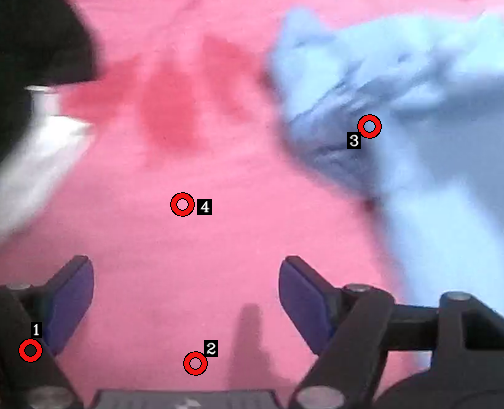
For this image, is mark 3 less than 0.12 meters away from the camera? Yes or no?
no

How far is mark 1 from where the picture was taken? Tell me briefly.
The estimated depth of mark 1 from the camera is 0.070 meters.

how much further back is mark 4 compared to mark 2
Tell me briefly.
Mark 4 is more remote from the camera than mark 2 by 0.040 meters.

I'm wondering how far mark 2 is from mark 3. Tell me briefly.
The real-world distance between mark 3 and mark 2 is approximately 0.164 meters.

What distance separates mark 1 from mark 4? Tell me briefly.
The Euclidean distance from mark 1 to mark 4 measures 0.155 meters.

